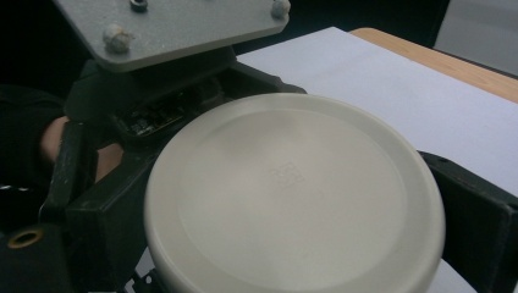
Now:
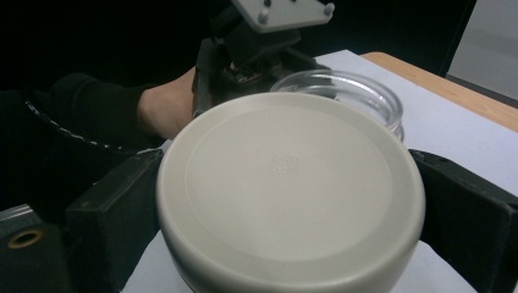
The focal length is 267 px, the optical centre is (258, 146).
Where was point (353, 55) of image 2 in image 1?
[341, 32]
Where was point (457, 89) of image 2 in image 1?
[453, 63]
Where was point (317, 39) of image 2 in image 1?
[301, 18]
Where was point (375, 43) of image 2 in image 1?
[362, 17]
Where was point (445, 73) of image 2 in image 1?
[432, 47]
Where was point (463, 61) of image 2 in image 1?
[450, 33]
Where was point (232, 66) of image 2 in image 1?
moved
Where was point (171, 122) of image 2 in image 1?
hidden
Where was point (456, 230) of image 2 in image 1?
on the gripper
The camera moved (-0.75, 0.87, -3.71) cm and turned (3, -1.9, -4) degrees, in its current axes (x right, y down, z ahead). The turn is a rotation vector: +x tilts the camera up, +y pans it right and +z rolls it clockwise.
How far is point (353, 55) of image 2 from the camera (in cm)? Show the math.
In image 1: (341, 32)
Lens distortion: small
Without the rotation = (341, 32) rotated by (-3, 1.9, 4) degrees = (356, 53)
Disparity in x = 356 - 353 = 3 px, too small to triangulate
Estimated depth: about 58.5 cm
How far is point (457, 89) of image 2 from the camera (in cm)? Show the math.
In image 1: (453, 63)
Lens distortion: small
Without the rotation = (453, 63) rotated by (-3, 1.9, 4) degrees = (469, 90)
Disparity in x = 469 - 457 = 12 px
Pixels from centre = 469 - 258 = 211 px
Depth = (focal length * move right - pixels from centre * move ahead) / disparity = (267 * (-0.75) - 211 * (-3.71)) / 12 = (-200.25 - (-782.81)) / 12 = 582.56 / 12 = 48.5 cm
